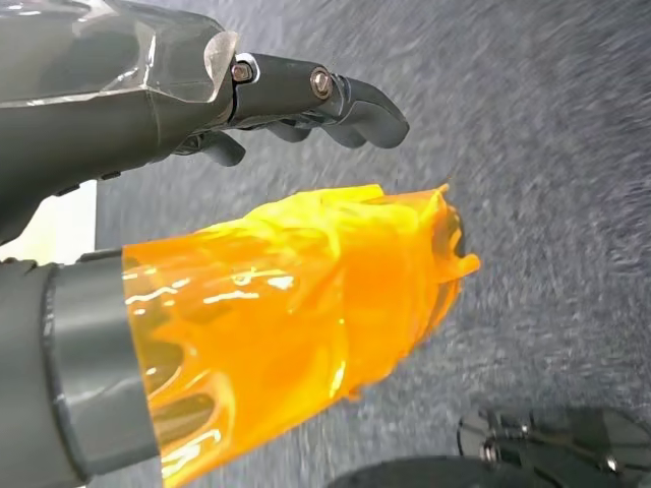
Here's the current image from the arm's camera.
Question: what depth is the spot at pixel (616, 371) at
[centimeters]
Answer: It's 59.4 centimeters away.

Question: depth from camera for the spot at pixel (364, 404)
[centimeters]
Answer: Its depth is about 77.0 centimeters.

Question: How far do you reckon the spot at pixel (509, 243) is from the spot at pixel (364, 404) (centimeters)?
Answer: They're about 36.1 centimeters apart.

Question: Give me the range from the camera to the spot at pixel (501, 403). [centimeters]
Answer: About 65.7 centimeters.

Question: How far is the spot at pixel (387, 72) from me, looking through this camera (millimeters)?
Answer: It's about 860 millimeters away.

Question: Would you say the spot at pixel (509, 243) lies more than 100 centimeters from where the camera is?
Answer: No

